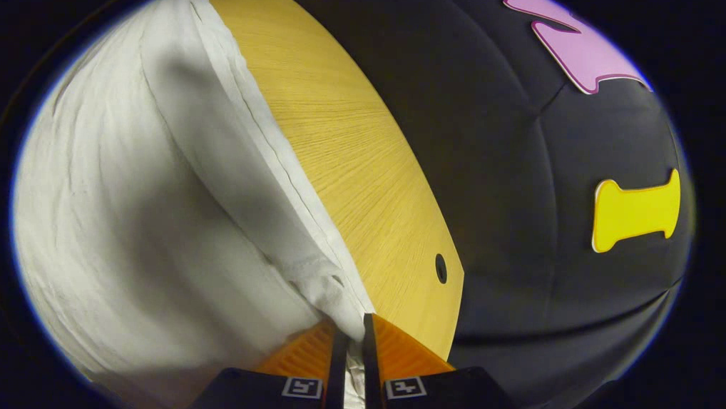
Check: the spot at (481, 168) nearer than 70 cm to camera? Write 1 for yes and 0 for no.
1

Check: the spot at (357, 78) nearer than 50 cm to camera? Write 1 for yes and 0 for no.
1

Check: the spot at (418, 217) nearer than 20 cm to camera? Write 1 for yes and 0 for no.
0

Check: the spot at (503, 249) nearer than 20 cm to camera? Write 1 for yes and 0 for no.
0

